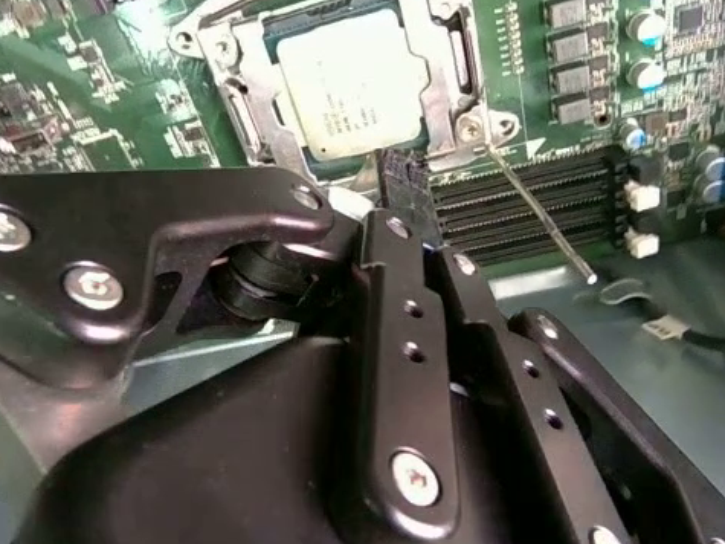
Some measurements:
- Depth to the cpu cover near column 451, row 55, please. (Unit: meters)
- 0.191 m
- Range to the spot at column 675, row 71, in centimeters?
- 19.9 cm
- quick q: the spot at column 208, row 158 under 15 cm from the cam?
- no
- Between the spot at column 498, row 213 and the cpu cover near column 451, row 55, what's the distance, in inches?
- 2.4 in
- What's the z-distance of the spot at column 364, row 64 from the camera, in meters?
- 0.191 m
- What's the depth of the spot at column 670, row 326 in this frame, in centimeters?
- 20.6 cm
